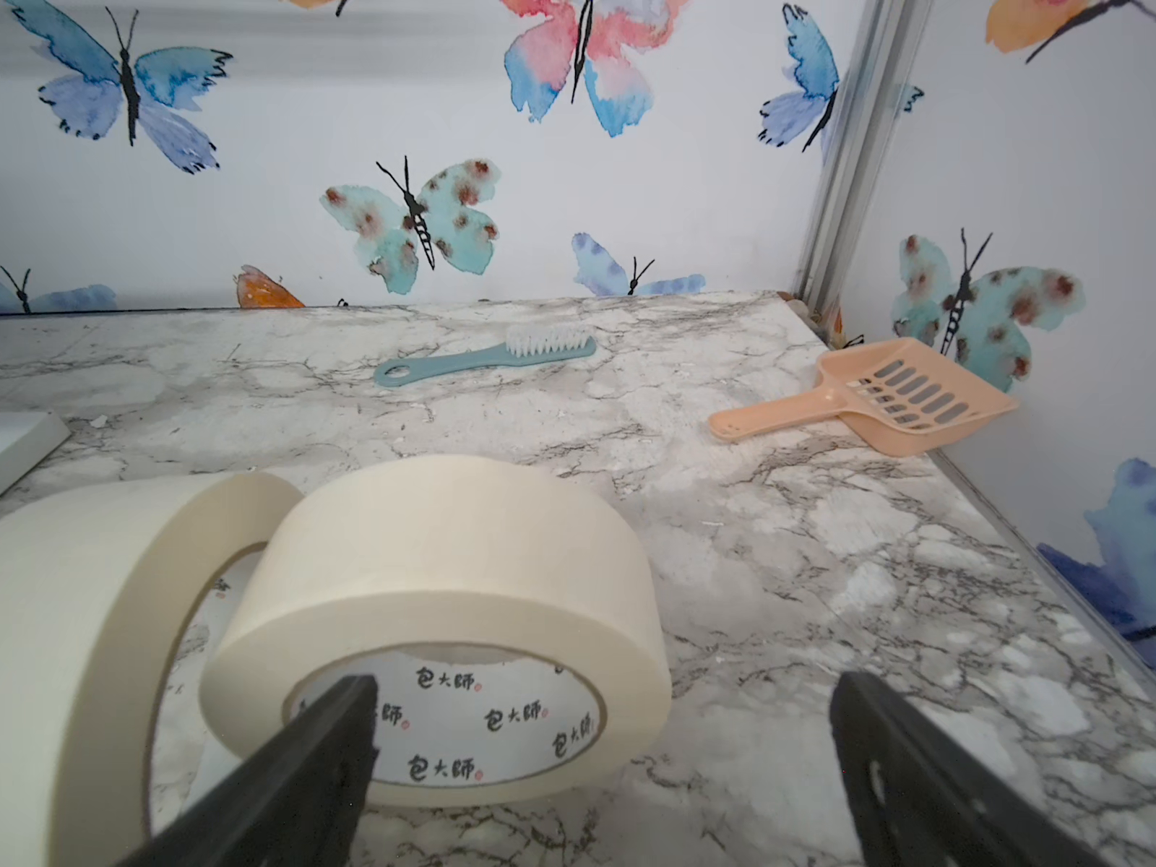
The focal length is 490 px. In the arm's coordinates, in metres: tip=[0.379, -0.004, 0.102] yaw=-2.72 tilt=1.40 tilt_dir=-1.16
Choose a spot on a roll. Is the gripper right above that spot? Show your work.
Roll: pixel (453, 576)
Where the gripper would land: below the picture
Error right in the picture ≈ -0.031 m
Error up in the picture ≈ 0.012 m
Picture right, in the arm's axes = (cos(yaw), sin(yaw)) = (cos(-2.72), sin(-2.72)) = (-0.912, -0.409)
Picture up, in the arm's axes = (-sin(yaw), cos(yaw)) = (0.409, -0.912)
Move = error right * picture right + error up * picture up = -0.031 * (-0.912, -0.409) + 0.012 * (0.409, -0.912) = (0.033, 0.002) m
New position = tip + move = (0.379, -0.004) + (0.033, 0.002) = (0.412, -0.002) m
Length of the move = sqrt(0.033^2 + 0.002^2) = 0.033 m
Lined up (within 0.02 m)? 0.033 >= 0.02, so no
